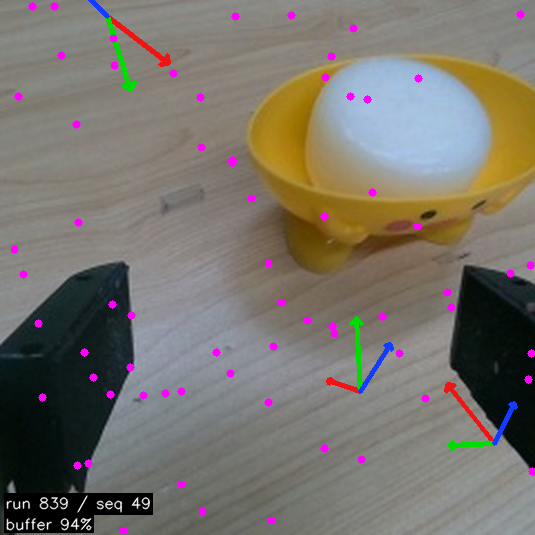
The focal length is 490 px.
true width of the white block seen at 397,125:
6 centimetres
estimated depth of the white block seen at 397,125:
17 centimetres
